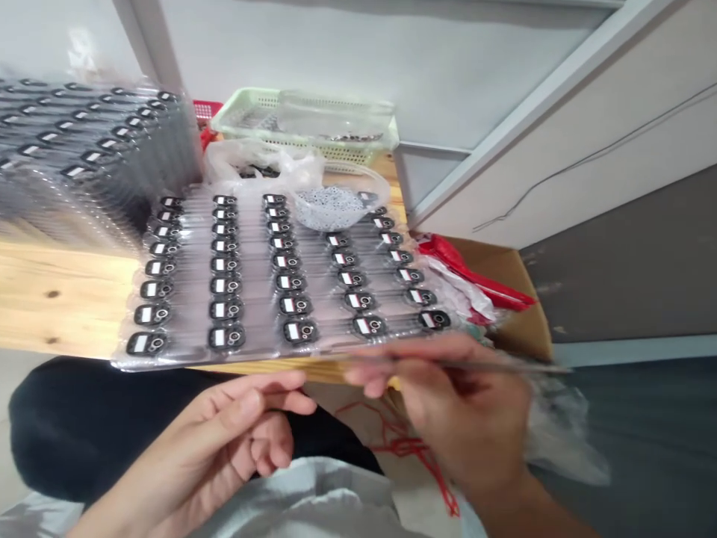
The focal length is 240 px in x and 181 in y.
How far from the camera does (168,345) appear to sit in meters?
0.173

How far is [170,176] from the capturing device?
0.294 meters

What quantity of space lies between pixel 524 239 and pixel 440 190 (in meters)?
0.428

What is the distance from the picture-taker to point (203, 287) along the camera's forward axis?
0.214m

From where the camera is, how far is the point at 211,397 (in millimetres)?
145

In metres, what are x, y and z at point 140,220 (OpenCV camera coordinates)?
(-0.275, -0.086, 0.234)

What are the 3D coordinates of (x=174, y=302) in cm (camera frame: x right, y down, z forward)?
(-18.2, 4.6, 19.6)

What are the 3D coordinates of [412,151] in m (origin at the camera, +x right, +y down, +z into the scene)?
(0.146, -0.457, 0.774)

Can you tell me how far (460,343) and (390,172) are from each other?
615 mm

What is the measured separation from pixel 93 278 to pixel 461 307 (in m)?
0.971

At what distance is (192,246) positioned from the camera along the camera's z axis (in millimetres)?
235

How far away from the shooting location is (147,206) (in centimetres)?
24.1

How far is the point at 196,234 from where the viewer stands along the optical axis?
0.245m

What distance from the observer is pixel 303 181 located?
38.8cm

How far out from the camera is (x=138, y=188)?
22.5 cm
